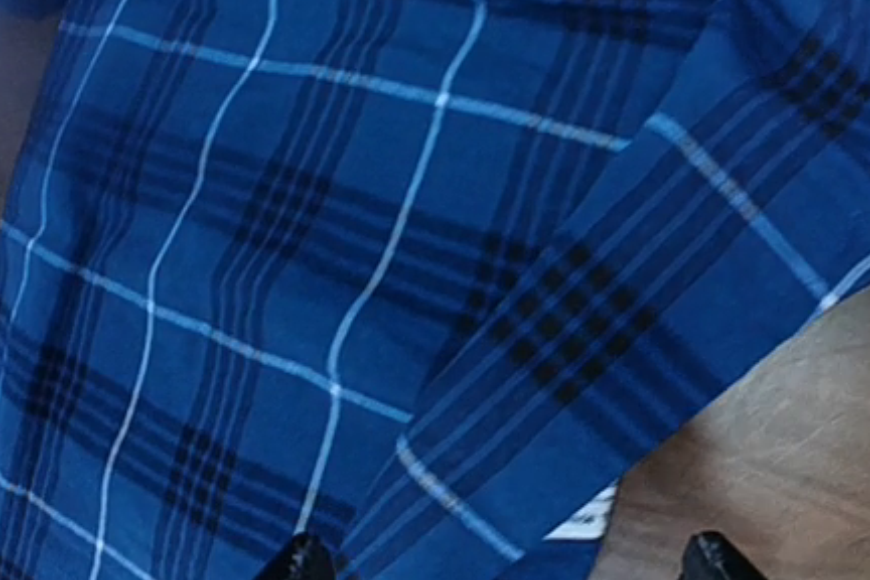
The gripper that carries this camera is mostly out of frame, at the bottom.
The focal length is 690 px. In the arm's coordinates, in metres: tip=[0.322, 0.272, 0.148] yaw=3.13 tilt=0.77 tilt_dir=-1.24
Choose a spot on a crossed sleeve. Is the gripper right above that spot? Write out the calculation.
Crossed sleeve: pixel (647, 295)
Going straight down, the gripper lands at: (630, 484)
Gap right in the picture ≈ 0.012 m
Gap up in the picture ≈ 0.059 m
Picture right, in the arm's axes = (cos(yaw), sin(yaw)) = (cos(3.13), sin(3.13)) = (-1.000, 0.012)
Picture up, in the arm's axes = (-sin(yaw), cos(yaw)) = (-0.012, -1.000)
Move = gap right × picture right + gap up × picture up = 0.012 × (-1.000, 0.012) + 0.059 × (-0.012, -1.000) = (-0.013, -0.059) m
Goal = tip + move = (0.322, 0.272) + (-0.013, -0.059) = (0.309, 0.213) m
Length of the move = √((-0.013)² + (-0.059)²) = 0.060 m
Lined up (within 0.02 m)? 0.060 ≥ 0.02, so no
